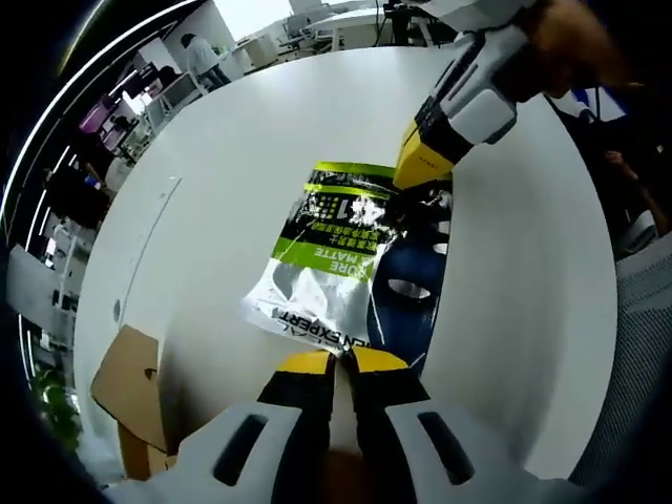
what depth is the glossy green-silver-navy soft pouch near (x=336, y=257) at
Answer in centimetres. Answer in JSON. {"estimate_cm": 14.8}
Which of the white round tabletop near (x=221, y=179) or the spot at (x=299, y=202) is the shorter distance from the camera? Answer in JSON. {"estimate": "spot at (x=299, y=202)"}
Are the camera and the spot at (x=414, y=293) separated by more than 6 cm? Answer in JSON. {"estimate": true}
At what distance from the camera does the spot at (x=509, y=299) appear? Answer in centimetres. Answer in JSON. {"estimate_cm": 10.9}
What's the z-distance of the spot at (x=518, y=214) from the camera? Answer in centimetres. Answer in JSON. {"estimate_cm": 12.9}
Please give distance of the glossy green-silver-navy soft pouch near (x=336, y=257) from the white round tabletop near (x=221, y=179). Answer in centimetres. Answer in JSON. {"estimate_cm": 19.1}
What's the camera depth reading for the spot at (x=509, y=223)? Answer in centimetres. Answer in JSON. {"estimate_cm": 12.8}
